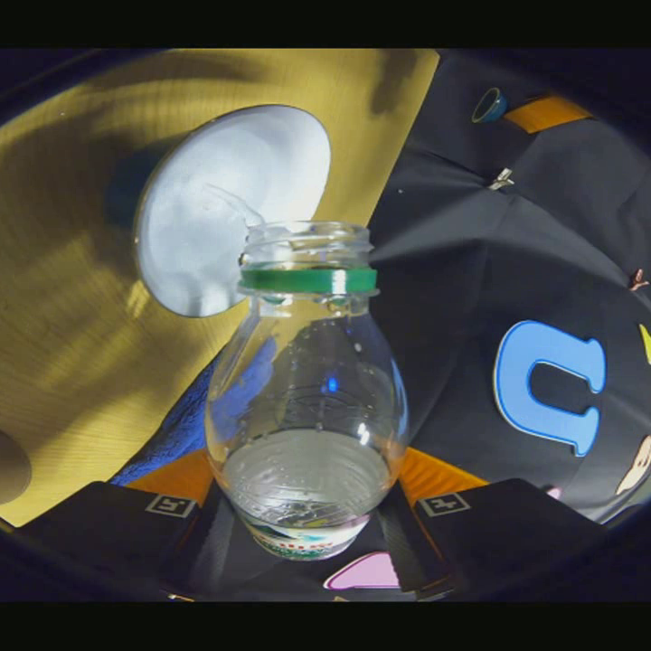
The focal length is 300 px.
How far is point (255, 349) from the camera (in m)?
0.084
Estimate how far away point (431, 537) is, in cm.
6.0
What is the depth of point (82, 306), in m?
0.108
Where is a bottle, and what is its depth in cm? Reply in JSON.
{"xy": [306, 423], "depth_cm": 8.1}
